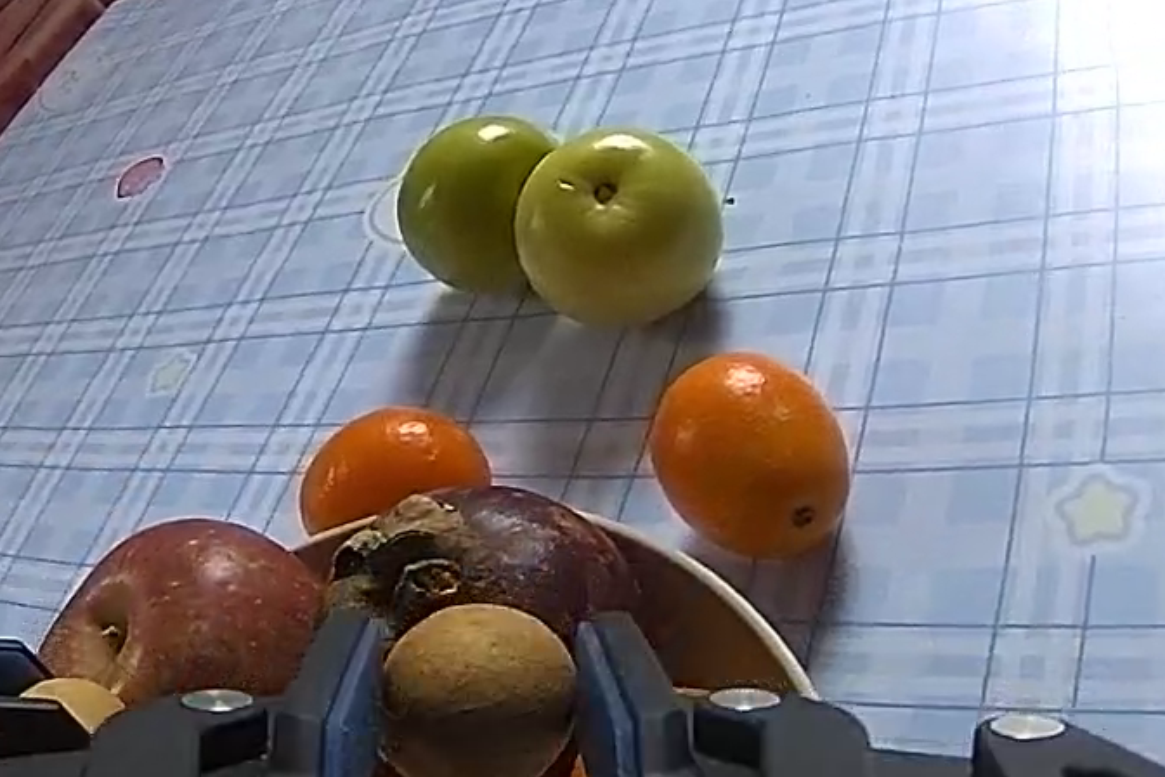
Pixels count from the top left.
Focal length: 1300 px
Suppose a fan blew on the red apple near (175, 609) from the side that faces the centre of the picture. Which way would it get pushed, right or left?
left
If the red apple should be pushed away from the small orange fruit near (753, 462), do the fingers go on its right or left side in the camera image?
right
